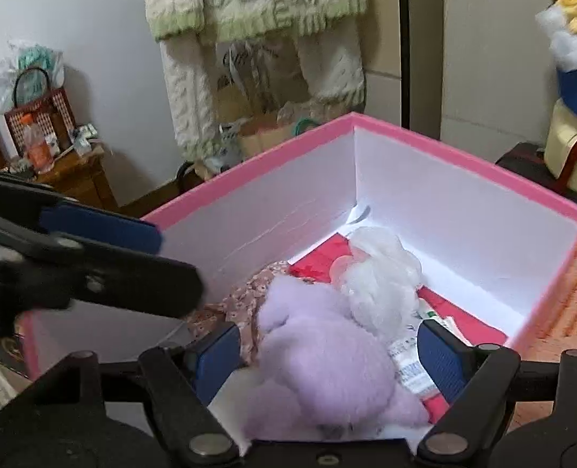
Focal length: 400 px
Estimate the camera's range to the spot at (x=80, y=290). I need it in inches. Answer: 4.1 inches
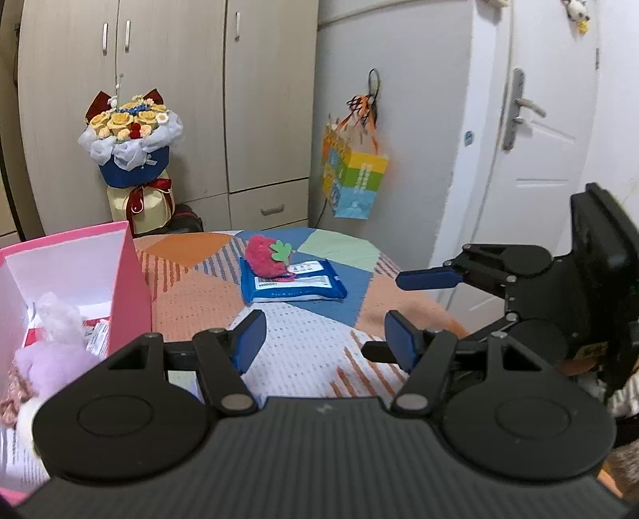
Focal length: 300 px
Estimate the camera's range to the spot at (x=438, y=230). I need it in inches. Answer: 27.3 inches
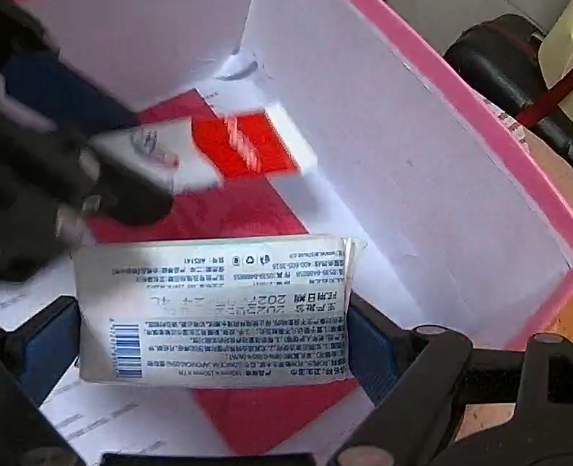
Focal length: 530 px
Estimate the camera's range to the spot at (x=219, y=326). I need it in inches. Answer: 5.2 inches
